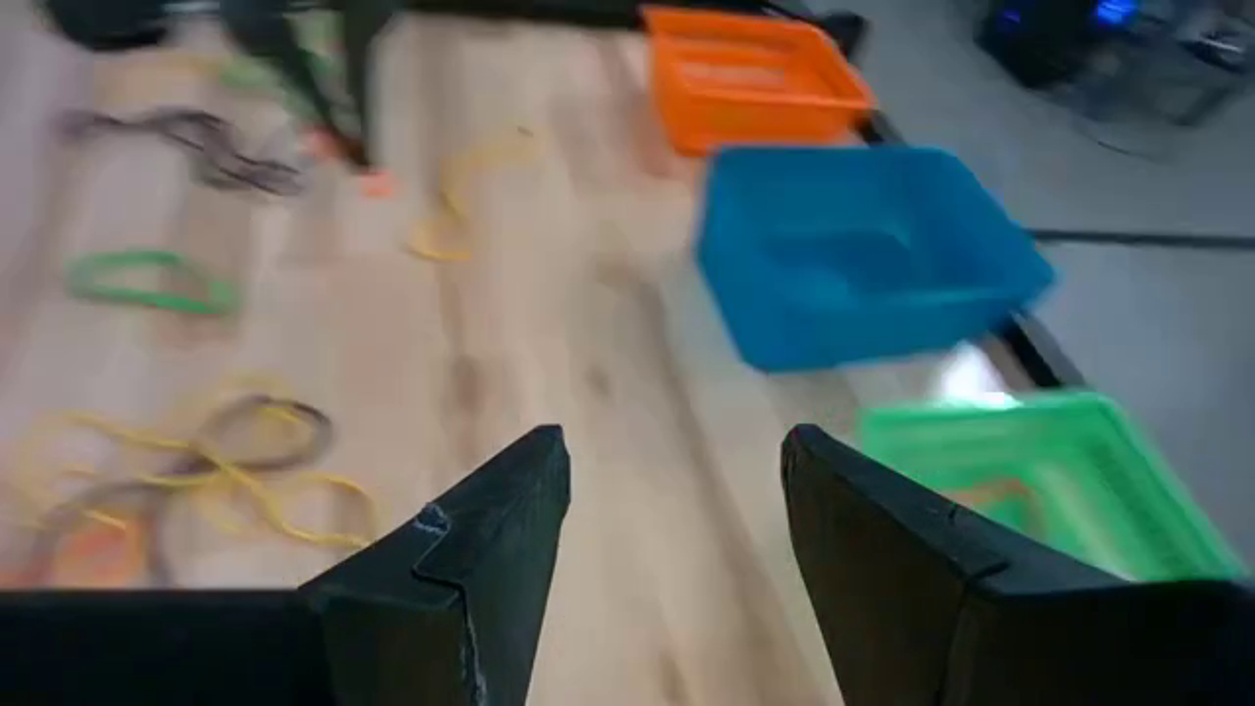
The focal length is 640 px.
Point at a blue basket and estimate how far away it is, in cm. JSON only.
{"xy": [869, 261], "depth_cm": 43.8}
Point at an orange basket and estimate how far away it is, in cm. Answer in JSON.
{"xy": [808, 104], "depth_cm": 44.3}
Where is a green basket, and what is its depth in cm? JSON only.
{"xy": [1044, 459], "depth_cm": 34.1}
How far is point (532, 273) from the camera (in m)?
0.367
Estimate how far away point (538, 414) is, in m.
0.312
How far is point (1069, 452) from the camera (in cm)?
33.2
